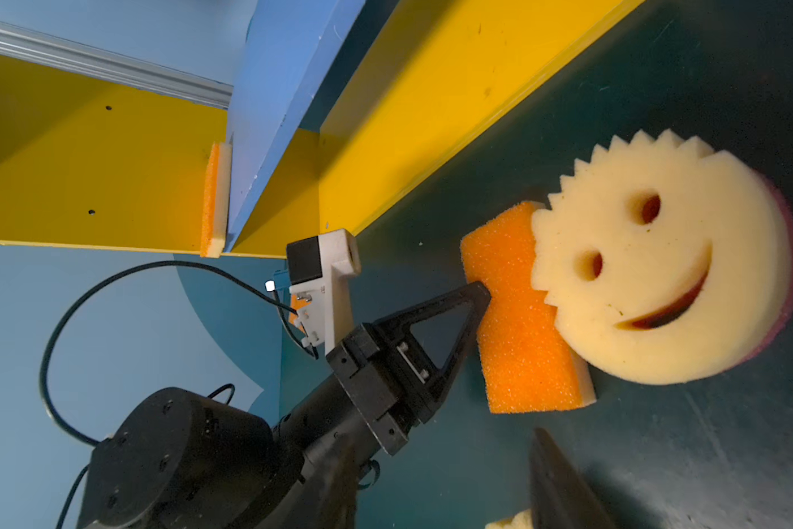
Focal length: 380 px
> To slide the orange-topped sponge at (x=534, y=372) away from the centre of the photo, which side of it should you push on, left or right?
left
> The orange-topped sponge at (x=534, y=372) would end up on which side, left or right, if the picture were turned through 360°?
right
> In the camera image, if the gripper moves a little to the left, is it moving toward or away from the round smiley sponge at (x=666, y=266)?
away from
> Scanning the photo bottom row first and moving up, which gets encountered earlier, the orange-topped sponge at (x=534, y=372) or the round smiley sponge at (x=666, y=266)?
the orange-topped sponge
